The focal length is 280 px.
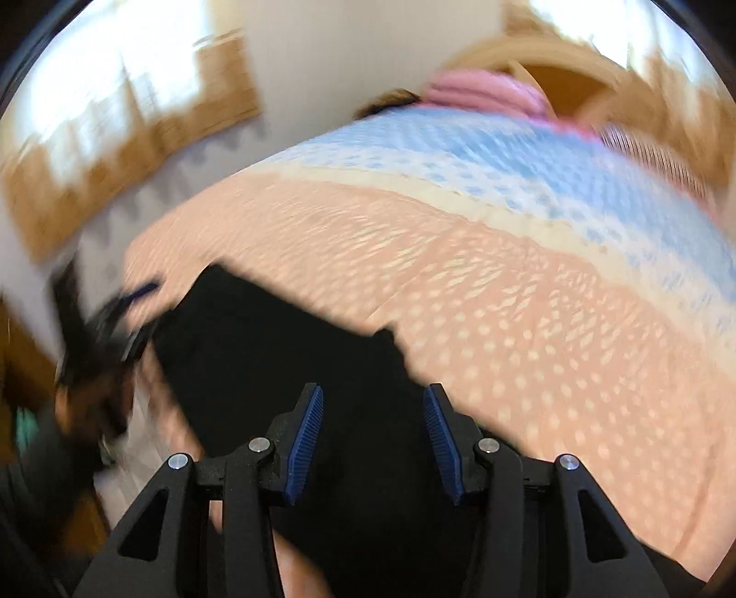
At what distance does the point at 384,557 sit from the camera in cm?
13.1

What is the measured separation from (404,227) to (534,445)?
31.8 cm

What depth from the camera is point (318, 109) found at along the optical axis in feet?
5.341

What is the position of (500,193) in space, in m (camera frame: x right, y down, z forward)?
(0.230, -0.218, 0.430)

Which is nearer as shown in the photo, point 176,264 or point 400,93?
point 176,264

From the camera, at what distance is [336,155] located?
674 millimetres

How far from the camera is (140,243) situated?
1.812 ft

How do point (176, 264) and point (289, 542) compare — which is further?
point (176, 264)

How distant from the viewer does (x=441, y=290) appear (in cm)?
28.8

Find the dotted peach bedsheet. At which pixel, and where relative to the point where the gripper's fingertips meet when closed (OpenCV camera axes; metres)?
(529, 322), offset (0.152, -0.031, 0.114)

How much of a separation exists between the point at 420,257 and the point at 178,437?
1.111ft

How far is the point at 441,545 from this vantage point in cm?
12.9

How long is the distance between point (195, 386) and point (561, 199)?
0.624 m

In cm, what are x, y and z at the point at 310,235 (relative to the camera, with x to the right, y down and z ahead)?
(-9.0, -12.0, 40.2)

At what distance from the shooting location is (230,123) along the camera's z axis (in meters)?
1.218

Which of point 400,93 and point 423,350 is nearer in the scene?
point 423,350

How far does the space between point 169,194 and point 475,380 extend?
1.812 meters

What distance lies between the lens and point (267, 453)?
2.78 inches
